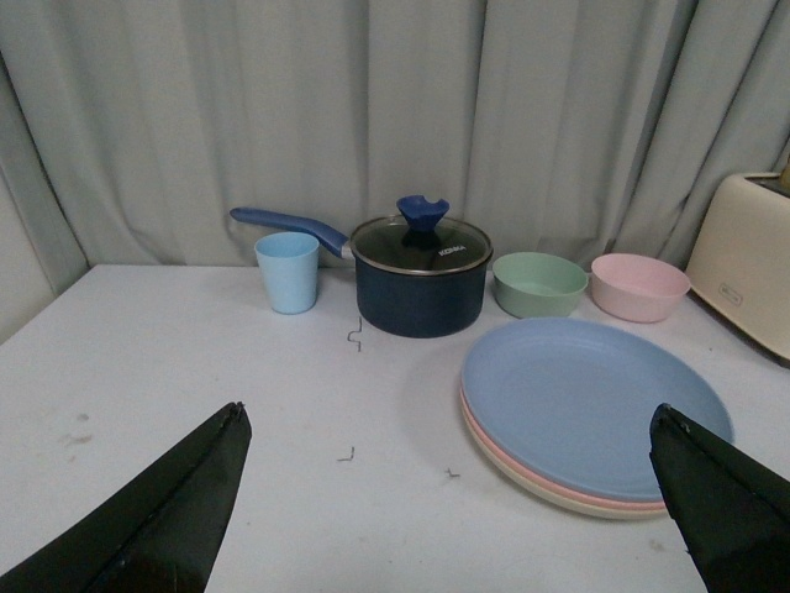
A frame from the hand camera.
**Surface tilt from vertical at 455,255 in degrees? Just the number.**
80

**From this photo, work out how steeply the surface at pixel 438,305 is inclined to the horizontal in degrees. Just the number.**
84

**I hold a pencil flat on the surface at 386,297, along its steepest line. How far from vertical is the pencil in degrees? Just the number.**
7

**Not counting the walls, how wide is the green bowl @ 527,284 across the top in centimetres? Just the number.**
10

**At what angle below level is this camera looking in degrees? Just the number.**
30

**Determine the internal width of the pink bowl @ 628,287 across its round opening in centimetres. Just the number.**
11

